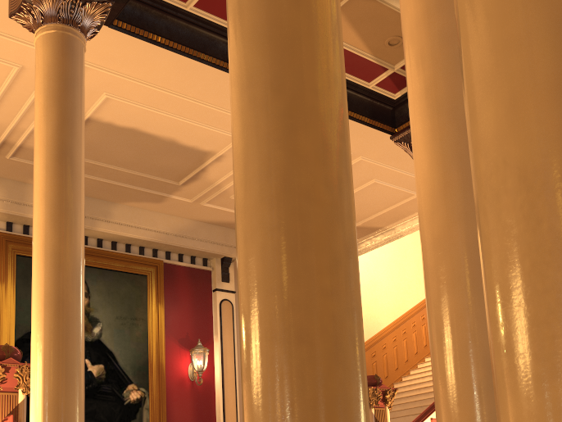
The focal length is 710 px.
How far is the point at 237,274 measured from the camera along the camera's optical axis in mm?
2036

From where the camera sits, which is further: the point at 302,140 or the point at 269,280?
the point at 302,140

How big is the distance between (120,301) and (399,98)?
4.97 m

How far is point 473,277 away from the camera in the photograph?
2.41 m

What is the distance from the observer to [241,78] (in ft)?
7.14

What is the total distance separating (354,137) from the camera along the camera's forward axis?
30.6 ft

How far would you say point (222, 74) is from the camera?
794cm

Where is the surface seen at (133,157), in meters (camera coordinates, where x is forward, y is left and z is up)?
(9.46, 1.89, 0.65)

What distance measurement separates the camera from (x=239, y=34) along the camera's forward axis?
2.23m

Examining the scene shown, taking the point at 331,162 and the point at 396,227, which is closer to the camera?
the point at 331,162

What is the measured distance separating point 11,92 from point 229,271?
16.1 feet

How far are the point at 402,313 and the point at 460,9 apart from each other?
534 inches

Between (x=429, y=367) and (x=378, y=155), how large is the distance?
5840mm

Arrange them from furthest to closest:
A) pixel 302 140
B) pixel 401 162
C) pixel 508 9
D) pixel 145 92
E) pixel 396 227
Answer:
pixel 396 227 → pixel 401 162 → pixel 145 92 → pixel 302 140 → pixel 508 9

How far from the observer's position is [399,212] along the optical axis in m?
11.7

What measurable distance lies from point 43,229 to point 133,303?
5.85 metres

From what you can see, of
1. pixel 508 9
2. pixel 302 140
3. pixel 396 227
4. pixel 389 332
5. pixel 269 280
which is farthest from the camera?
pixel 389 332

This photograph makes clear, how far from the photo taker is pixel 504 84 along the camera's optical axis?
141cm

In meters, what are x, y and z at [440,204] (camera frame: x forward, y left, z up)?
(2.57, -0.56, 0.02)

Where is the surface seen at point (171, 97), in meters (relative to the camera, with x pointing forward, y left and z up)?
(8.25, 1.21, 1.20)

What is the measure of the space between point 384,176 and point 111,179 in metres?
3.79

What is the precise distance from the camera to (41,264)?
16.0 feet

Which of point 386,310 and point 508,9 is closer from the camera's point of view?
point 508,9
